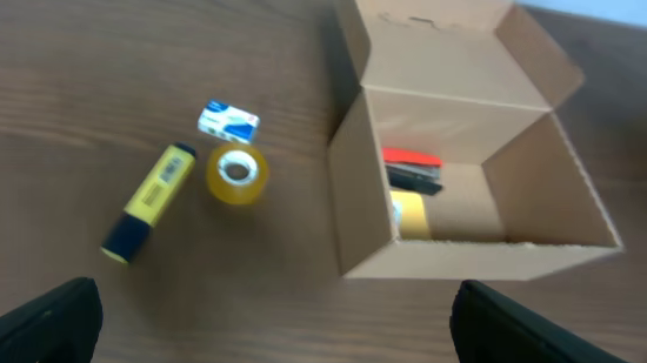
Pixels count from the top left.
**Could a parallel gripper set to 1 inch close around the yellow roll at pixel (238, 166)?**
no

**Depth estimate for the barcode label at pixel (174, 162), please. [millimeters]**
341 millimeters

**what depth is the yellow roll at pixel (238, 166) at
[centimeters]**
36.4 centimeters

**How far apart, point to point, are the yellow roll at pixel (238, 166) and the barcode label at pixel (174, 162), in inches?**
2.3 inches

